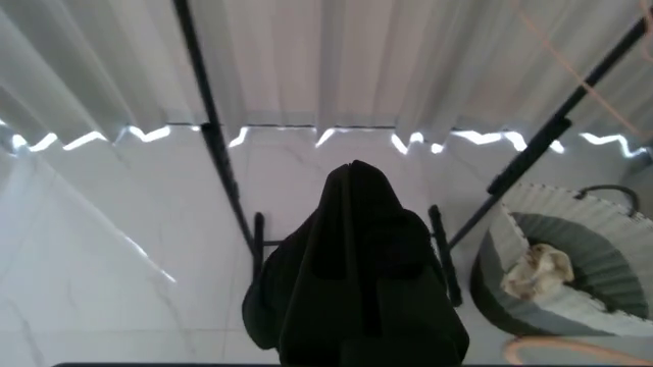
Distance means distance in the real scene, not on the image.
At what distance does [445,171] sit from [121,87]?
4.656 feet

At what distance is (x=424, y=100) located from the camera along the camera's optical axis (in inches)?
54.94

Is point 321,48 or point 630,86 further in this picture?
point 630,86

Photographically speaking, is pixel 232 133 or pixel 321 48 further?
pixel 232 133

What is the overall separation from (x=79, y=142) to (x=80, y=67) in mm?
389

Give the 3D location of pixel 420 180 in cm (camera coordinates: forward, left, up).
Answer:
(148.1, -43.2, 1.9)

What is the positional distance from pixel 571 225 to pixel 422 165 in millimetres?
631

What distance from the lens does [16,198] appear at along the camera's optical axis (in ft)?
4.305

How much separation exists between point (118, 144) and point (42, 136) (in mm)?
316

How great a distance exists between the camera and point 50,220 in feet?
4.178

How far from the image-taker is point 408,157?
154.7 centimetres

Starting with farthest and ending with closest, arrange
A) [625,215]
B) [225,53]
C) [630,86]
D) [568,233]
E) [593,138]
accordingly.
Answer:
[593,138]
[630,86]
[225,53]
[568,233]
[625,215]

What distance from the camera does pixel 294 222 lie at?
1.332 meters

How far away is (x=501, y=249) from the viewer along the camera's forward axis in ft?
3.094

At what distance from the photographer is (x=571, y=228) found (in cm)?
104.5

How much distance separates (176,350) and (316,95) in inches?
41.23

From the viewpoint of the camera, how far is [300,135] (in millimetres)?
1575

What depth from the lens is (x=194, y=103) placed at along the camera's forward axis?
1.444 m

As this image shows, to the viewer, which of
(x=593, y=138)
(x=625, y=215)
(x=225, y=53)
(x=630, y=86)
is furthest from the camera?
(x=593, y=138)

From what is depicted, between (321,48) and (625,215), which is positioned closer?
(625,215)

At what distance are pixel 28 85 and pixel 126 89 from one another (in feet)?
1.093

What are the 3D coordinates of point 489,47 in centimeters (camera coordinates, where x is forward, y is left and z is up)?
(117.0, -58.8, 49.2)

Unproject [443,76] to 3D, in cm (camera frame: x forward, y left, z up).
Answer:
(130.5, -47.2, 42.9)
